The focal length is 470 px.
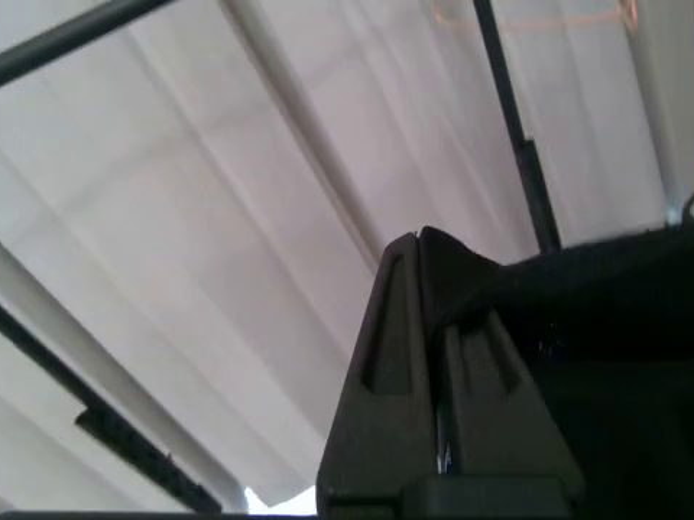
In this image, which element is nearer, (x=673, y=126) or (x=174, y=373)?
(x=174, y=373)

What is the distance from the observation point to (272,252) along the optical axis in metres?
1.03

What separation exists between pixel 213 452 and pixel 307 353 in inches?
14.03

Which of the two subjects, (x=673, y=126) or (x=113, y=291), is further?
(x=673, y=126)

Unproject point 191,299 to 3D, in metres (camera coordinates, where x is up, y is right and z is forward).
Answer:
(-0.085, -0.327, 1.019)

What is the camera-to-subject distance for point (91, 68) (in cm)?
82.7

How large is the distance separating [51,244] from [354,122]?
24.77 inches

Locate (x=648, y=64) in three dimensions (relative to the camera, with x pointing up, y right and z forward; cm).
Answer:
(51.7, 79.4, 117.8)

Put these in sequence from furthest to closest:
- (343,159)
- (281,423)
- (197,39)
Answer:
(281,423)
(343,159)
(197,39)

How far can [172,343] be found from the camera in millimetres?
1048

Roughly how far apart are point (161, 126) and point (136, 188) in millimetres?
126

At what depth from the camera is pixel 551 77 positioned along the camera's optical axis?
1062 mm

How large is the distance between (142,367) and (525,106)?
1.04 m

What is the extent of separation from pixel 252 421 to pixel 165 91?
77.5 cm

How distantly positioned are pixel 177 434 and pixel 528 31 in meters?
1.23

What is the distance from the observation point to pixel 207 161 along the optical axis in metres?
0.93

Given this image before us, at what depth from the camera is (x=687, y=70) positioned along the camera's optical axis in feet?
4.08

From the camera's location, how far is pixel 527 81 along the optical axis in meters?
1.04

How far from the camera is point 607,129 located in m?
1.17

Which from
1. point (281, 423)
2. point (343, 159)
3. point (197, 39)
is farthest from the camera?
point (281, 423)

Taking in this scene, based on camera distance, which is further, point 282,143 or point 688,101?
point 688,101

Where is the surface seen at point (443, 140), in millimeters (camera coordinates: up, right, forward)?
(267, 217, 1047)

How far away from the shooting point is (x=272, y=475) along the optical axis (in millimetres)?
1268
